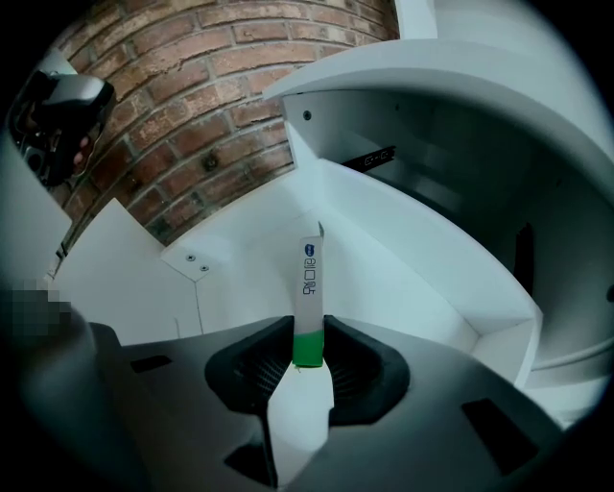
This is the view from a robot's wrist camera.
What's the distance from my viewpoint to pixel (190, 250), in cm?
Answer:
17.8 centimeters
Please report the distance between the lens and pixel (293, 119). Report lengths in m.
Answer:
0.175 meters
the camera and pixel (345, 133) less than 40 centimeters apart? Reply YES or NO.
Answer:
YES
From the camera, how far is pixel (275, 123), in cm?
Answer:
27.1 centimeters
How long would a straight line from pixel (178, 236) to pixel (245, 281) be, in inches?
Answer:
10.3 inches
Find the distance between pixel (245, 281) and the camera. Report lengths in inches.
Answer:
8.0 inches
